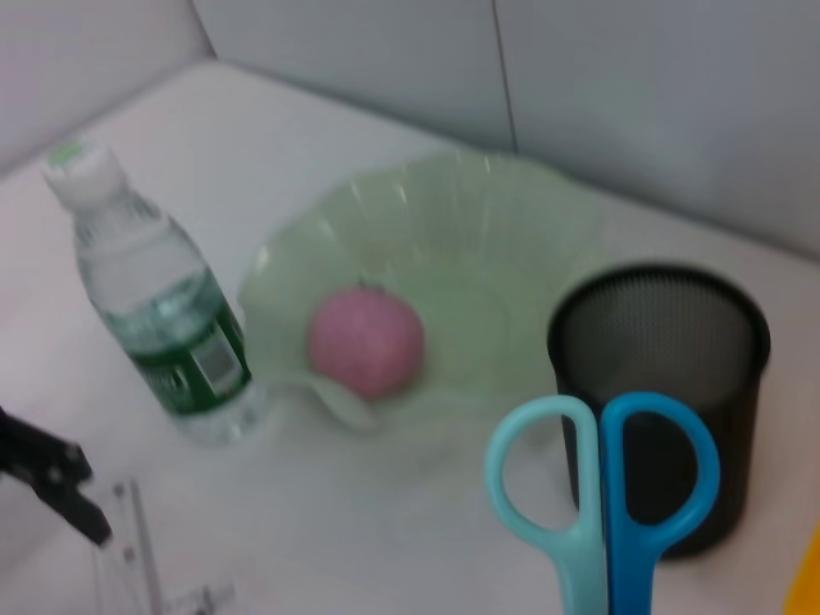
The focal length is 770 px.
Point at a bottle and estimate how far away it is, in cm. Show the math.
Location: (155, 294)
Edges: (63, 145), (243, 434)
Apparent span = √((243 − 63)² + (434 − 145)²) = 340 px
Real span ≈ 18.5 cm
Depth = focal length × real span ÷ apparent span = 770 × 18.5 ÷ 340 = 41.9 cm
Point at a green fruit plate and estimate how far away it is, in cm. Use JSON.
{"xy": [479, 237], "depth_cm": 50.8}
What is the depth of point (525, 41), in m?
0.527
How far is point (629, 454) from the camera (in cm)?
30.0
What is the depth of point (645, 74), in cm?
47.5
